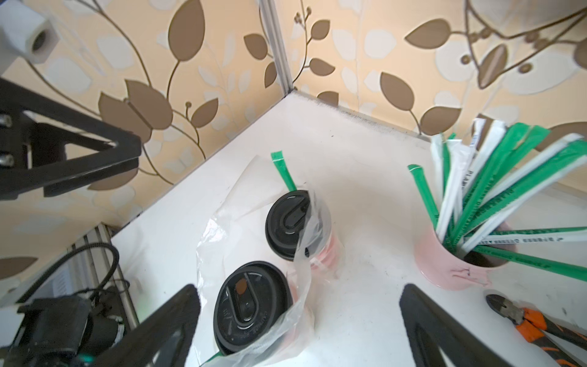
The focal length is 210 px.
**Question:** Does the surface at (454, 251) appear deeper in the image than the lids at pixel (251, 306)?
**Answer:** yes

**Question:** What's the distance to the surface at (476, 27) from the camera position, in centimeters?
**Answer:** 35.9 centimeters

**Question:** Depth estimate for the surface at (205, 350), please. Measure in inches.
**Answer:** 14.1 inches

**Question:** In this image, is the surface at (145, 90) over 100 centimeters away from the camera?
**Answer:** no

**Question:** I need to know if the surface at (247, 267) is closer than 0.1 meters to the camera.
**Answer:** no

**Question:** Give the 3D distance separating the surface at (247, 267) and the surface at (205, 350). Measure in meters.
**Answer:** 0.236 meters

